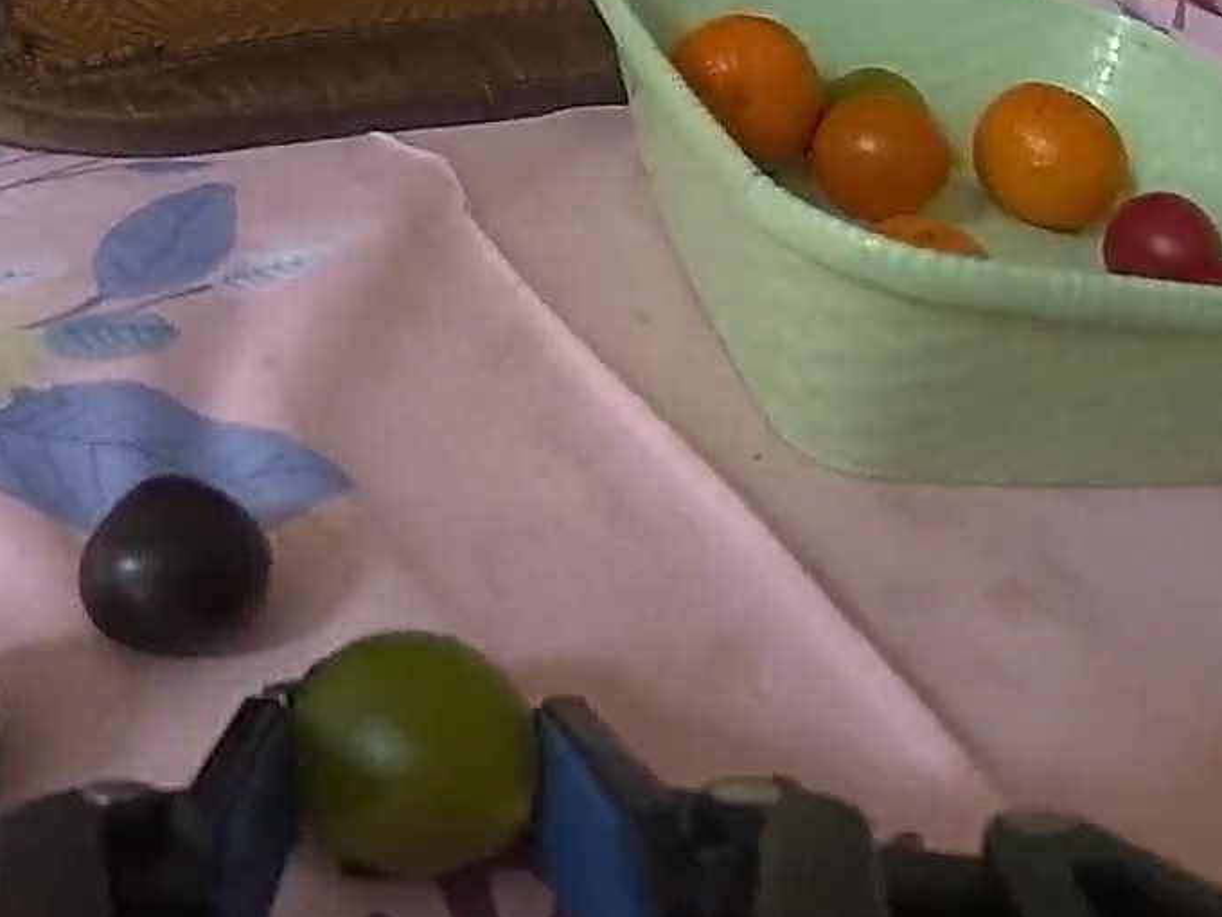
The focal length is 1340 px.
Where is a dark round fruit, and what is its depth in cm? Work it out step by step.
Pixel: (175, 567)
Edge pixels: (121, 643), (231, 499)
Apparent size = sqrt((231 - 121)**2 + (643 - 499)**2) = 181 px
True size ~ 2.4 cm
Distance = focal length * true size / apparent size = 1340 * 2.4 / 181 = 17.8 cm
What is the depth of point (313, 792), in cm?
14.1
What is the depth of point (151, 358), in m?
0.233
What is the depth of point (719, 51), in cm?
30.0
